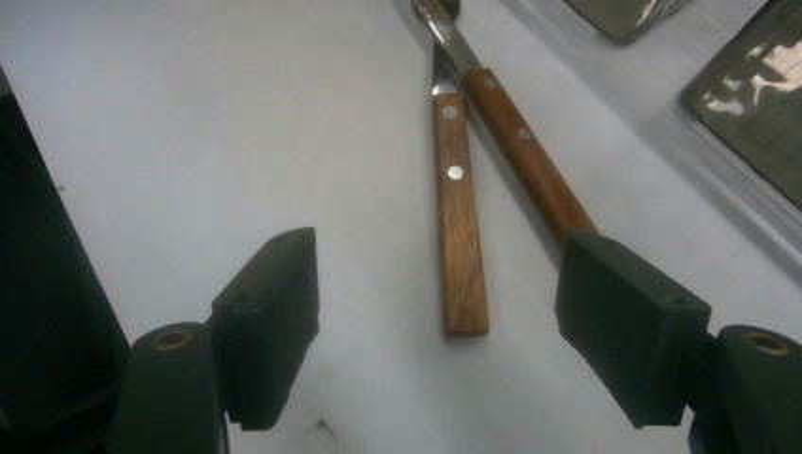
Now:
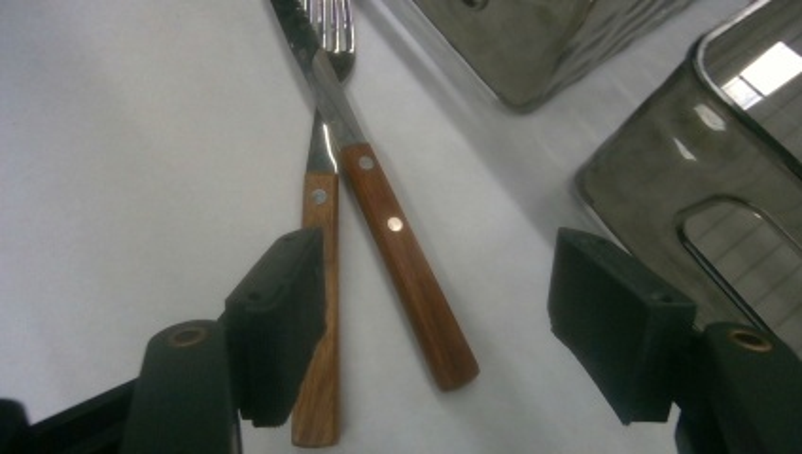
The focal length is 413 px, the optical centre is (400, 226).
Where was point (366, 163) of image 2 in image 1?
[490, 83]
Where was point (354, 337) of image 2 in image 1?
[488, 243]
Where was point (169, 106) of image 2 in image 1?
[289, 46]
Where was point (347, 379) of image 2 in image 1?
[485, 280]
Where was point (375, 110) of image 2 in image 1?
[483, 46]
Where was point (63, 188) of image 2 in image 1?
[197, 118]
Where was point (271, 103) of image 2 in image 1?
[385, 41]
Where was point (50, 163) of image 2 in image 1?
[183, 97]
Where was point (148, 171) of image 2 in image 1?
[275, 101]
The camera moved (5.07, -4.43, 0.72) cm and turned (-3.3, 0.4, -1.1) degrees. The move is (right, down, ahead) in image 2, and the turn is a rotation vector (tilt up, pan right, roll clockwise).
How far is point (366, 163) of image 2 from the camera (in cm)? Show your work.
Match in image 1: (490, 83)
Lens distortion: small
Corrected for the turn = (490, 83) rotated by (3.3, -0.4, 1.1) degrees = (492, 58)
Shift in x = 492 - 366 = 126 px
Pixels from centre = 492 - 400 = 92 px
Depth = (focal length * move right - pixels from centre * move ahead) / shift = (413 * 5.07 - 92 * 0.72) / 126 = (2093.91 - 66.24) / 126 = 2027.67 / 126 = 16.1 cm
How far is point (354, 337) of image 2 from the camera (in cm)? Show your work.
Match in image 1: (488, 243)
Lens distortion: small
Corrected for the turn = (488, 243) rotated by (3.3, -0.4, 1.1) degrees = (485, 221)
Shift in x = 485 - 354 = 131 px
Pixels from centre = 485 - 400 = 85 px
Depth = (focal length * move right - pixels from centre * move ahead) / shift = (413 * 5.07 - 85 * 0.72) / 131 = (2093.91 - 61.2) / 131 = 2032.71 / 131 = 15.5 cm
